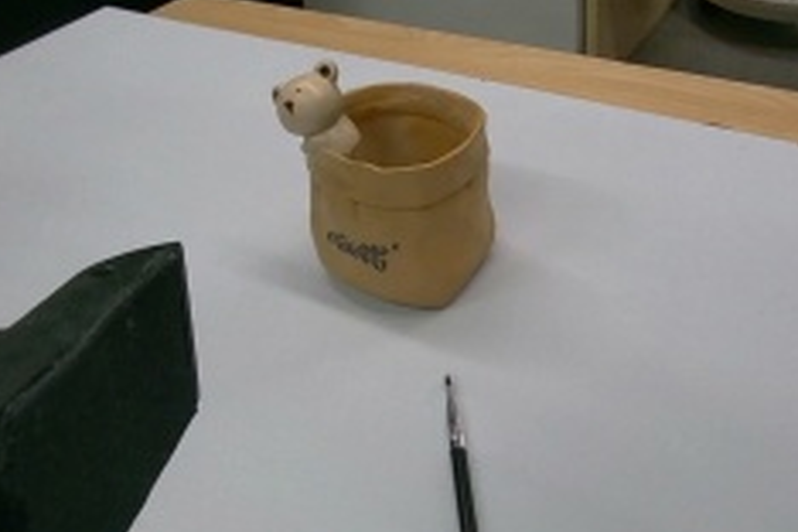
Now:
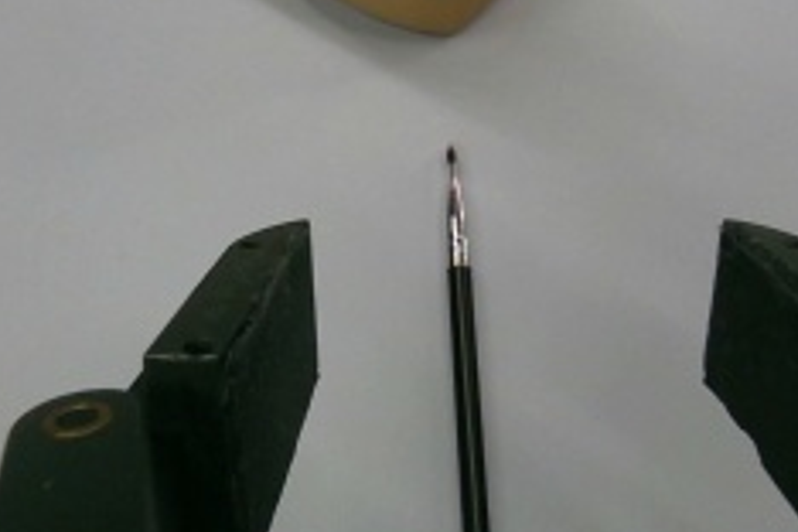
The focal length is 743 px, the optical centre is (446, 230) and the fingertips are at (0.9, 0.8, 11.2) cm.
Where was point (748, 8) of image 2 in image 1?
[650, 267]
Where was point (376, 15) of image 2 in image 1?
[392, 300]
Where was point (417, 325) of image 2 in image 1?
[432, 493]
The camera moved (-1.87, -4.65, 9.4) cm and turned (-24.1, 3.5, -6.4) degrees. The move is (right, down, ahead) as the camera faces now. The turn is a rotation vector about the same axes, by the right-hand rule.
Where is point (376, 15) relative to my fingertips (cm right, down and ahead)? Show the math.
Match in image 1: (392, 300)
Lens distortion: small
Corrected for the turn = (392, 300) rotated by (24.1, -3.5, 6.4) degrees = (352, -32)
Shift in y = -32 − 15 = -47 px
Pixels from centre = -32 − 230 = -262 px
Depth = (focal length × move down − pixels from centre × move ahead) / shift = (743 × (-4.65) − (-262) × 9.4) / (-47) = (-3454.95 − (-2462.8)) / (-47) = -992.15 / (-47) = 21.1 cm
Right of the camera = (x − centre x) × depth / focal length = (376 − 446) × 21.1 / 743 = -2.0 cm
Down from the camera = (y − centre y) × depth / focal length = (15 − 230) × 21.1 / 743 = -6.1 cm
Offset = (right, down, depth) − fingertips = (-2.0, -6.1, 21.1) − (0.9, 0.8, 11.2) = (-2.9, -6.9, 9.9) cm
Would the fingertips close on that exact spot? no
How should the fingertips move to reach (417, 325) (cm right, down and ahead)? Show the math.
Match in image 1: (432, 493)
Lens distortion: small
Corrected for the turn = (432, 493) rotated by (24.1, -3.5, 6.4) degrees = (377, 165)
Shift in y = 165 − 325 = -160 px
Pixels from centre = 165 − 230 = -65 px
Depth = (focal length × move down − pixels from centre × move ahead) / shift = (743 × (-4.65) − (-65) × 9.4) / (-160) = (-3454.95 − (-611)) / (-160) = -2843.95 / (-160) = 17.8 cm
Right of the camera = (x − centre x) × depth / focal length = (417 − 446) × 17.8 / 743 = -0.7 cm
Down from the camera = (y − centre y) × depth / focal length = (325 − 230) × 17.8 / 743 = 2.3 cm
Offset = (right, down, depth) − fingertips = (-0.7, 2.3, 17.8) − (0.9, 0.8, 11.2) = (-1.6, 1.5, 6.6) cm
Would the fingertips close on that exact spot? no
